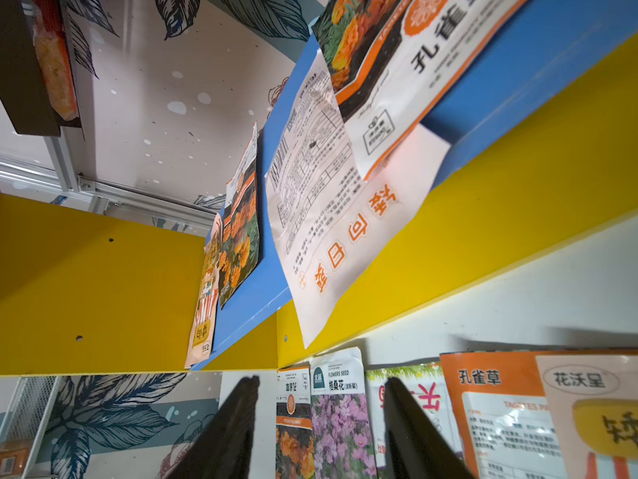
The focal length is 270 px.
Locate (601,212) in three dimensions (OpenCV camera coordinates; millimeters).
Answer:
(167, -15, 161)

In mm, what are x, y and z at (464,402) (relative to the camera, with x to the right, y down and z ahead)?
(108, 113, 202)

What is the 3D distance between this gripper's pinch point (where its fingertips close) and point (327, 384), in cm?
25.9

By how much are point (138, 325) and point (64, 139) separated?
1.243ft

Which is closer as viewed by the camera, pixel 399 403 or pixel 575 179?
pixel 399 403

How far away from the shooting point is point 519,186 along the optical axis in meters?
0.198

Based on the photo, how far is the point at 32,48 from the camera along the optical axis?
22.4 centimetres

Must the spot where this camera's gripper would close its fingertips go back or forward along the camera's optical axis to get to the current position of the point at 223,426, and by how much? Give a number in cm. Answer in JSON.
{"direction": "back", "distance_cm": 2.3}

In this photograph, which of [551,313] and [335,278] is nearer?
[335,278]

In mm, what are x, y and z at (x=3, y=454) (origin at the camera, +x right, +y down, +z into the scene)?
(-516, 326, 436)

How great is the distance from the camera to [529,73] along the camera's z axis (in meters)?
0.080

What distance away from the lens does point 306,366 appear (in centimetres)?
37.9

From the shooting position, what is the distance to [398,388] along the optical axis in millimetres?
84

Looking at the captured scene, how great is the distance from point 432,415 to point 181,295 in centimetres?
35.5

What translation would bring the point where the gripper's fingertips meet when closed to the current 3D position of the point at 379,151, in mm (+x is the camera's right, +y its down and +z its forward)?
(26, -85, 20)

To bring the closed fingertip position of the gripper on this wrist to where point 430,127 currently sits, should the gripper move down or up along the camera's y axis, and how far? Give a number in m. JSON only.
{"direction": "up", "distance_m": 0.089}

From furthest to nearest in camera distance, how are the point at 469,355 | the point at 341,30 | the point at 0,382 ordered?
the point at 0,382 > the point at 469,355 > the point at 341,30

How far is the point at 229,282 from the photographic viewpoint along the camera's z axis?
0.276m

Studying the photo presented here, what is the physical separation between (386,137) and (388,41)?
0.163 ft

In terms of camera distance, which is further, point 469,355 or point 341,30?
point 469,355

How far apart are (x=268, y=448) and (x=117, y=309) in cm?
30.1

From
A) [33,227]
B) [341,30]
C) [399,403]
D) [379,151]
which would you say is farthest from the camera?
[33,227]

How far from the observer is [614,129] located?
6.35 inches

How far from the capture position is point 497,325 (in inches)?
7.92

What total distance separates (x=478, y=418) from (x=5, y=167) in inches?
36.93

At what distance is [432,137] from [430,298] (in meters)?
0.176

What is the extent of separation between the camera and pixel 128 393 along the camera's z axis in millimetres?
627
